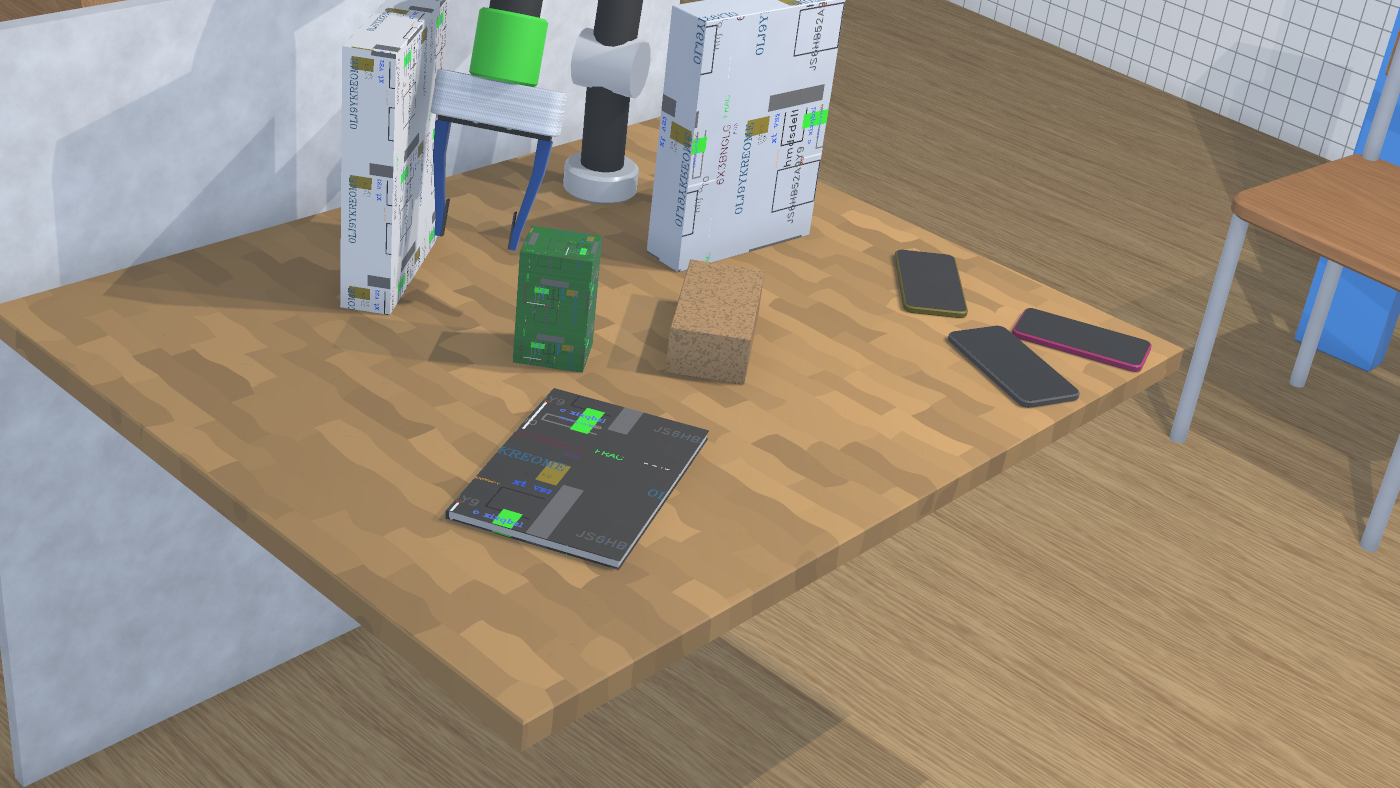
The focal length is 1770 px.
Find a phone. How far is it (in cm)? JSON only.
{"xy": [1082, 339], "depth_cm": 194.5}
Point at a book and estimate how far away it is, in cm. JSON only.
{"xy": [580, 478], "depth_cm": 159.4}
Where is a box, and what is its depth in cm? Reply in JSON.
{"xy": [388, 151], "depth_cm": 174.5}
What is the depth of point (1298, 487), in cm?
300.5
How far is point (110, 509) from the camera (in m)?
2.009
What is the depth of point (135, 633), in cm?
211.7
